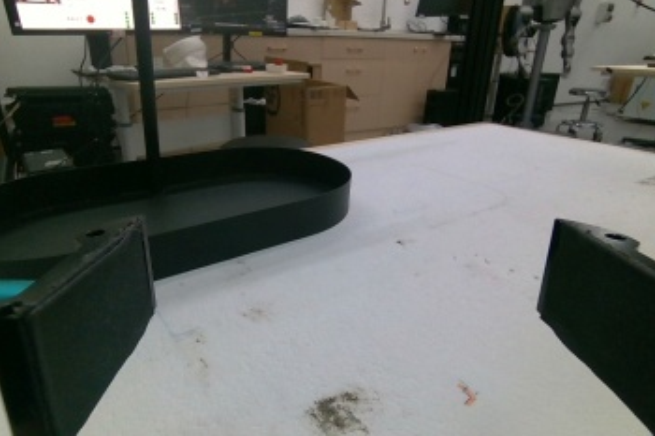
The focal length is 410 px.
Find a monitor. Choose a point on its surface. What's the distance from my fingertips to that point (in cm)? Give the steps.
Where the fingertips would meet: at (339, 238), depth ≈ 11.4 cm
Monitor: at (236, 10), depth ≈ 182.0 cm
Ahead = object depth − fingertip depth = 182.0 − 11.4 = 170.6 cm
Right of the fingertips ≈ -31.9 cm
Down from the fingertips ≈ -91.3 cm
Straight-line distance = √(ahead² + right² + down²) = √(170.6² + (-31.9)² + (-91.3)²) = 196.1 cm
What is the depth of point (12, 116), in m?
2.277
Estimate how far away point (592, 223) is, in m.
0.335
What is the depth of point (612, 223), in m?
0.335
